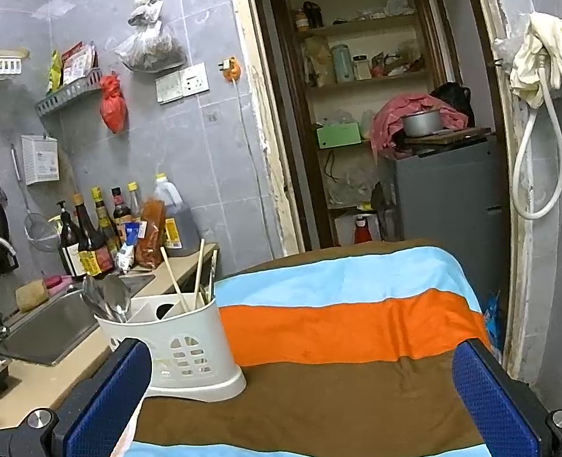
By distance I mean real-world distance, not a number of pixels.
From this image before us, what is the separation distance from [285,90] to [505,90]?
1.52 metres

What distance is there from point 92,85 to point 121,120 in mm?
169

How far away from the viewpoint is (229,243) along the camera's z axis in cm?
111.6

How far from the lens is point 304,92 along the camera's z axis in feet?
6.99

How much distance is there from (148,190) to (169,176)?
0.10 metres

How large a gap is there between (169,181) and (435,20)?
1793mm

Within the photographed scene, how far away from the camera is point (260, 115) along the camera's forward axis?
98.8cm

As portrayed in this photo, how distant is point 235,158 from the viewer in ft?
3.39

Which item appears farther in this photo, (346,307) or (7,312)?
(7,312)

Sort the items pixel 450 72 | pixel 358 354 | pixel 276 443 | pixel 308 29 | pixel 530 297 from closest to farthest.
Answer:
pixel 276 443, pixel 358 354, pixel 530 297, pixel 450 72, pixel 308 29

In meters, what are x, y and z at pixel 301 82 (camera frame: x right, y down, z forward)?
(0.118, -0.909, 2.112)

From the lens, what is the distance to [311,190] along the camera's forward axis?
2291 mm

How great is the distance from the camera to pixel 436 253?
646 mm

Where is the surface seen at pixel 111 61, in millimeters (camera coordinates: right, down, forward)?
(-577, -563, 1023)

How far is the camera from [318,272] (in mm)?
694

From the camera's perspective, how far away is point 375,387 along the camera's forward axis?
375mm

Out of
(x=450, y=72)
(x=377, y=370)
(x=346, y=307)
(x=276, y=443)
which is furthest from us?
(x=450, y=72)

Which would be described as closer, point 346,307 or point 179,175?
point 346,307

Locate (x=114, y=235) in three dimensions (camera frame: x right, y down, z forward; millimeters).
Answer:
(-551, 19, 1097)

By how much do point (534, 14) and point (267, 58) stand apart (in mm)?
760

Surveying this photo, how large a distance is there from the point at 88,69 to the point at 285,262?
89.6 centimetres

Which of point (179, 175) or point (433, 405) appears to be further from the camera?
point (179, 175)

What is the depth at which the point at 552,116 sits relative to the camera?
656mm
